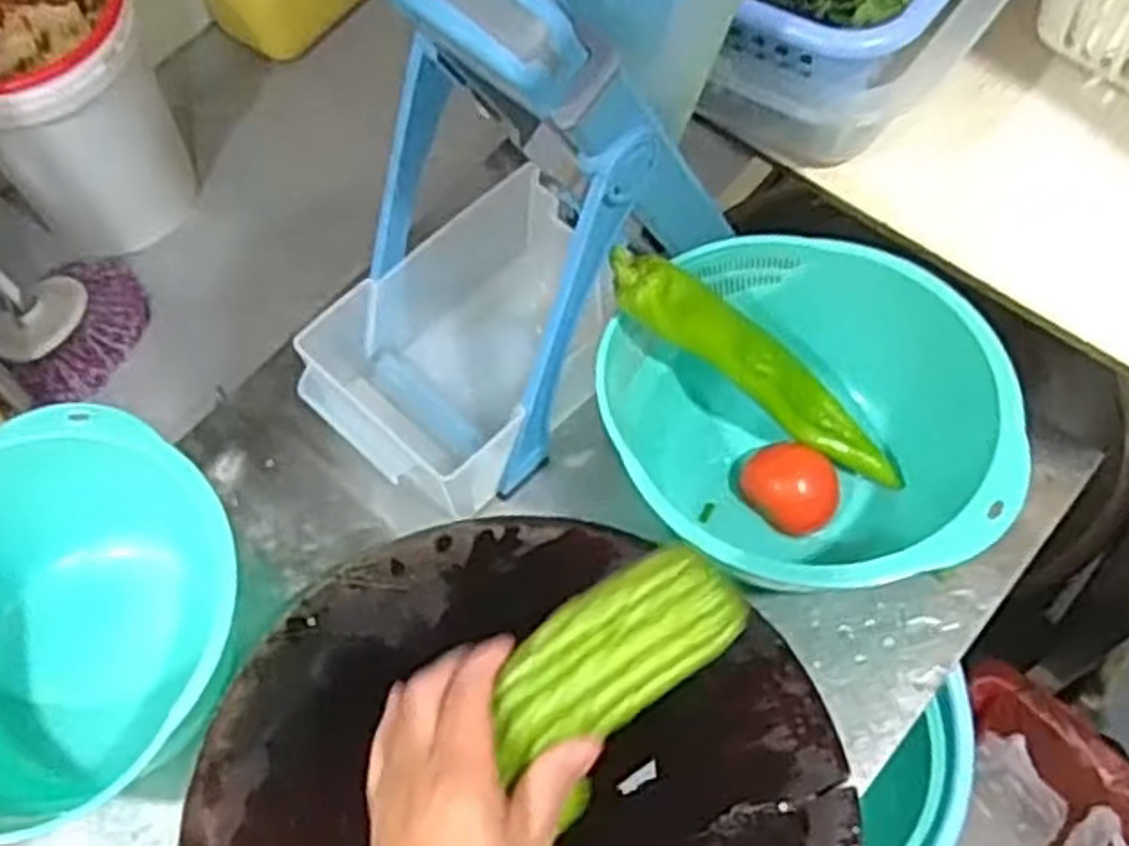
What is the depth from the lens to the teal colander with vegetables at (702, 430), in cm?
60.1
